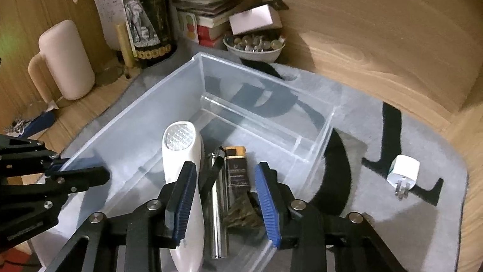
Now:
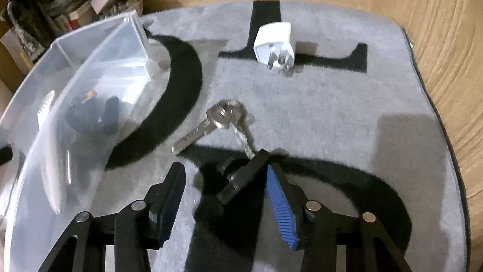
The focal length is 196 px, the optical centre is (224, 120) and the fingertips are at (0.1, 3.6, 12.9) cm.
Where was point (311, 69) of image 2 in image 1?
[412, 196]
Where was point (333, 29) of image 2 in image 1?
[430, 161]
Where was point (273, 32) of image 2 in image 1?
[407, 166]
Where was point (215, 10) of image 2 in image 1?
[356, 100]
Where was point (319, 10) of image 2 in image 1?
[427, 139]
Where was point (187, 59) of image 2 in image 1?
[339, 154]
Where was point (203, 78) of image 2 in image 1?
[352, 183]
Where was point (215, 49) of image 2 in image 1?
[359, 153]
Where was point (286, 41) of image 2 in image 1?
[414, 179]
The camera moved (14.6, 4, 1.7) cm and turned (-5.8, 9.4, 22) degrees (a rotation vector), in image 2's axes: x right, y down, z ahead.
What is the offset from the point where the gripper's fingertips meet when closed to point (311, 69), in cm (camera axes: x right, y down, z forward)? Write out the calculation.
In image 1: (412, 196)
Lens distortion: too large to triangulate
Estimated depth ≈ 17.5 cm
Right of the camera ≈ 8.5 cm
Down from the camera ≈ -5.1 cm
Offset = (right, down, depth) - fingertips = (8.5, -5.1, 17.5) - (0.1, 3.6, 12.9) = (8.4, -8.7, 4.6) cm
Between the fingers? no
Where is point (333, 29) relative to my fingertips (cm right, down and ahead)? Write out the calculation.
In image 1: (430, 161)
Lens distortion: noticeable, but triangulation still works here
With the camera's turn undone = (430, 161) rotated by (5.8, -9.4, -22) degrees = (370, 74)
Disparity in y = 74 - 29 = 45 px
Pixels from centre = 74 - 120 = -46 px
Depth = (focal length * move down - pixels from centre * move ahead) / disparity = (196 * 4 - (-46) * 1.7) / 45 = (784 - (-78.2)) / 45 = 862.2 / 45 = 19.2 cm
Right of the camera ≈ 13.1 cm
Down from the camera ≈ -11.1 cm
Offset = (right, down, depth) - fingertips = (13.1, -11.1, 19.2) - (0.1, 3.6, 12.9) = (13.0, -14.7, 6.3) cm
Between the fingers? no
